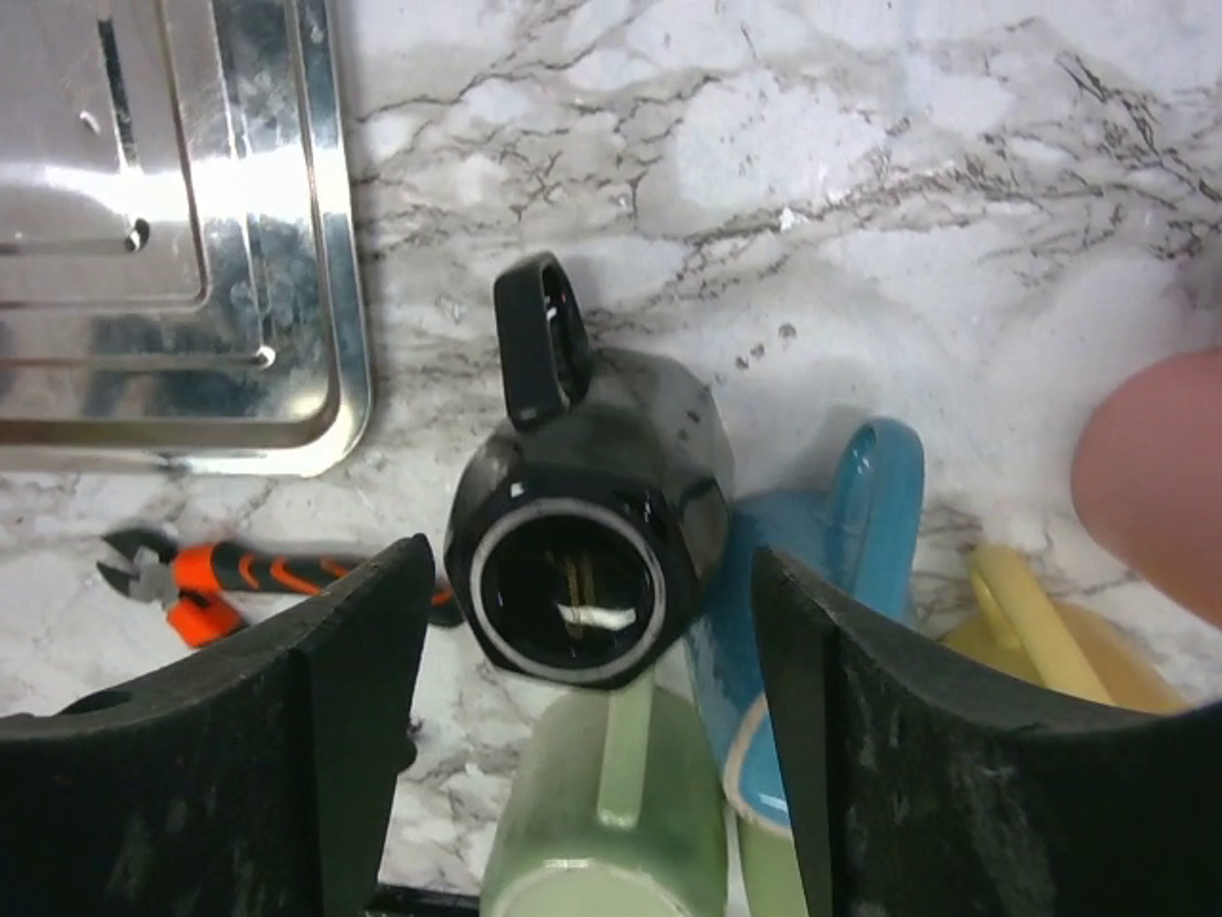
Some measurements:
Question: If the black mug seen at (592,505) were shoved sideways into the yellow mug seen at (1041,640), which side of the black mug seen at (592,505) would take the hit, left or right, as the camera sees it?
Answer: right

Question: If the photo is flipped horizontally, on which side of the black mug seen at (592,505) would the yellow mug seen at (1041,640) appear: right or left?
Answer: left

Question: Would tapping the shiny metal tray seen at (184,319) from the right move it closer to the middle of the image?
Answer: no

